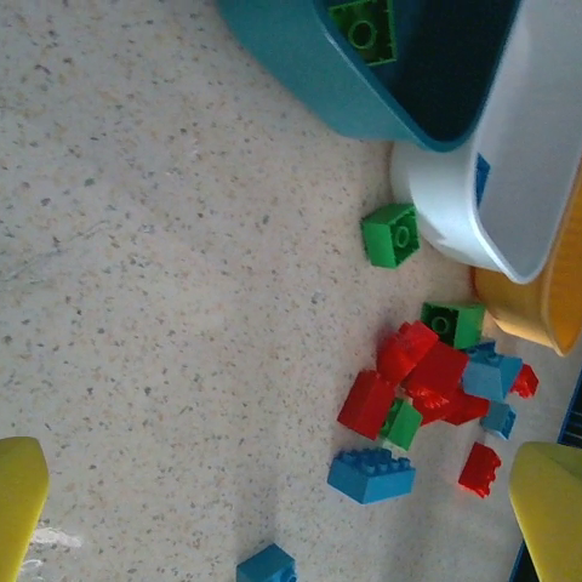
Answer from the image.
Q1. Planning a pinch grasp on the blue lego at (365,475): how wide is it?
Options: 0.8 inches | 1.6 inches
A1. 1.6 inches

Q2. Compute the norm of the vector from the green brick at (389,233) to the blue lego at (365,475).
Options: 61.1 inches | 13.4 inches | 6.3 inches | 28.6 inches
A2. 6.3 inches

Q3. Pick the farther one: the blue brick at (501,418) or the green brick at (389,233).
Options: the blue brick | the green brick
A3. the blue brick

